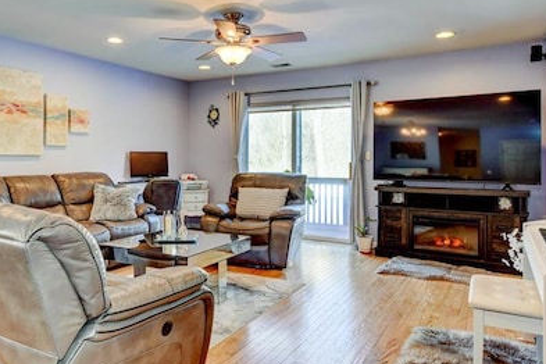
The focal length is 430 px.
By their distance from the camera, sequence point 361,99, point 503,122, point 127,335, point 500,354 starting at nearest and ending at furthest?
point 127,335
point 500,354
point 503,122
point 361,99

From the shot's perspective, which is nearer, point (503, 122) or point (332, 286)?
point (332, 286)

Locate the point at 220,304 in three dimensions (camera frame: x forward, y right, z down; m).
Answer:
(3.65, -0.46, 1.02)

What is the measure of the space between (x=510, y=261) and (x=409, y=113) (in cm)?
201

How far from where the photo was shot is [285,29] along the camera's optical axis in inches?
171

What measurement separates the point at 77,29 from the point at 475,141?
4599 millimetres

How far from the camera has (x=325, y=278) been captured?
4.56m

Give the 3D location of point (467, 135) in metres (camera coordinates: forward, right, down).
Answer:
(5.25, 2.25, -0.56)

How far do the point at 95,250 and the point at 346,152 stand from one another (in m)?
5.10

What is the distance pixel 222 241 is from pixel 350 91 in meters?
3.32

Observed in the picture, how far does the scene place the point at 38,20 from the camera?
3.83 meters

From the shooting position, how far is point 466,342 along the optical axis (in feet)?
9.94

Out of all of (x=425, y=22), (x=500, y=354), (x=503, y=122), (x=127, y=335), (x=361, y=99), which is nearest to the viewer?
(x=127, y=335)

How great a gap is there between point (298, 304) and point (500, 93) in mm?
3378

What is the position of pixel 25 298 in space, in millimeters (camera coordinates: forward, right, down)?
(1628, -971, 454)

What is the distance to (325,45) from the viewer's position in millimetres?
5029

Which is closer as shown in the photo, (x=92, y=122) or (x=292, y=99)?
(x=92, y=122)

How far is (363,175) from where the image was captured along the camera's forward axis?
19.9ft

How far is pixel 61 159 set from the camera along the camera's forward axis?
5.14 m

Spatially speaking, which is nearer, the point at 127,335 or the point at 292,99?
the point at 127,335

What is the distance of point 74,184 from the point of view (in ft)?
16.2

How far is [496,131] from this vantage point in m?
5.09

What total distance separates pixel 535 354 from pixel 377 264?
2.39 meters
